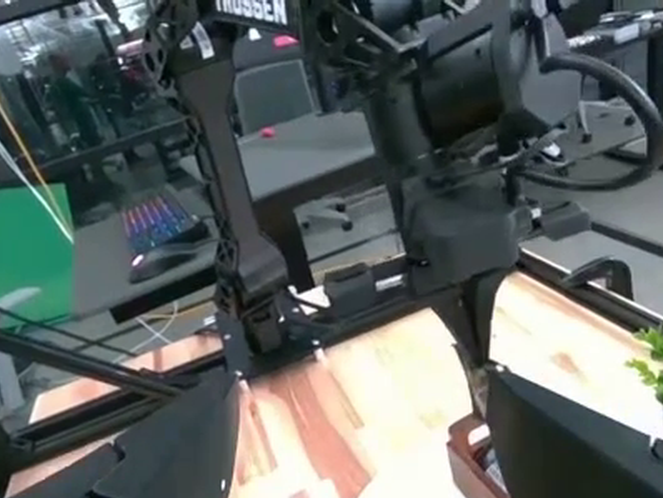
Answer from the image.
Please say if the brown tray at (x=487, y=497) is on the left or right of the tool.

right

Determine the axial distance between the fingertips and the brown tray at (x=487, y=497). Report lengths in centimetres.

24.1

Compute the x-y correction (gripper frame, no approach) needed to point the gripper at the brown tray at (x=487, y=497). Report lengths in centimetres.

right by 11.5, down by 23.2

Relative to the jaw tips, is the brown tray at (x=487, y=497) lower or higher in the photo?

lower

